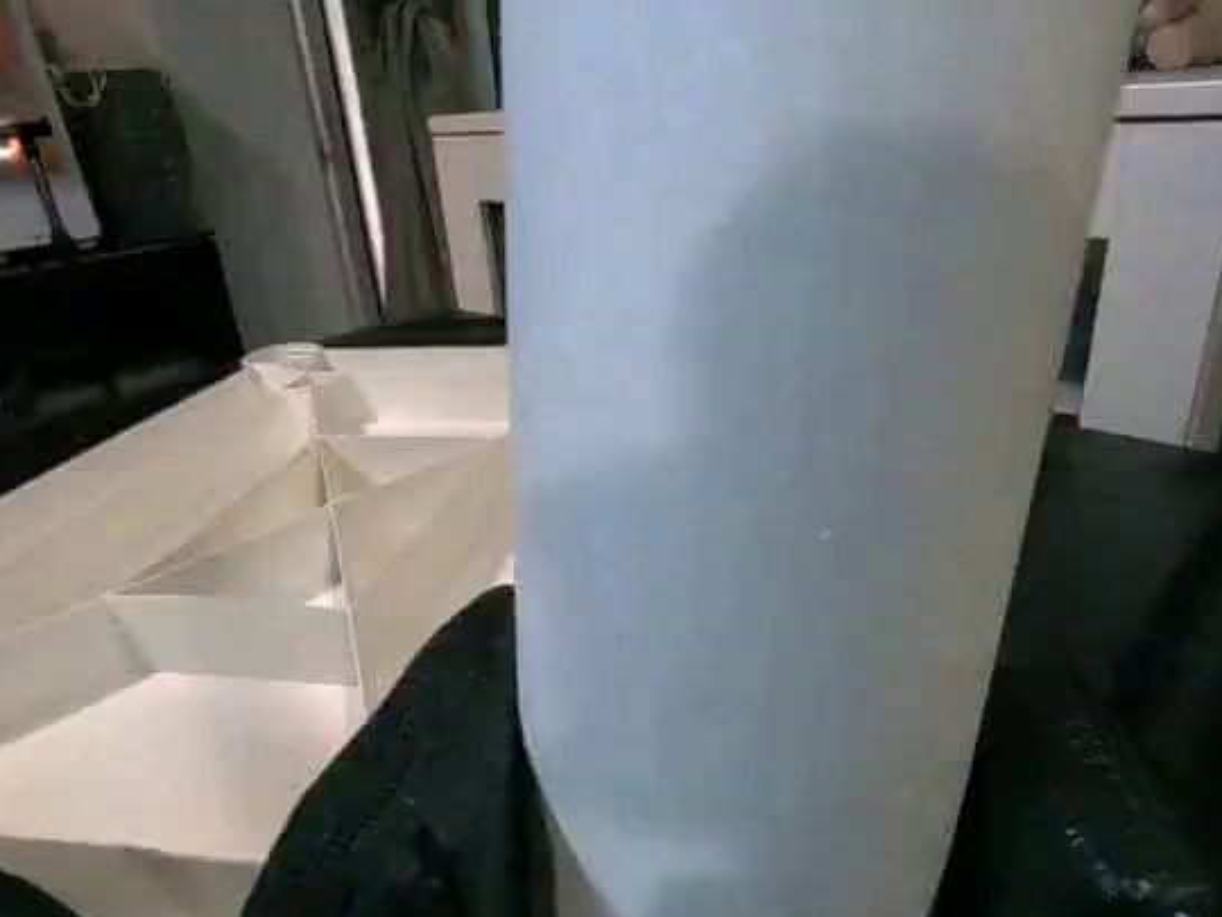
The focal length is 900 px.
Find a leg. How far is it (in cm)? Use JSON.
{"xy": [786, 453], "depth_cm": 5.5}
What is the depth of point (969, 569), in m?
0.062
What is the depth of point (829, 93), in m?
0.047
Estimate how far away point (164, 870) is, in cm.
22.8
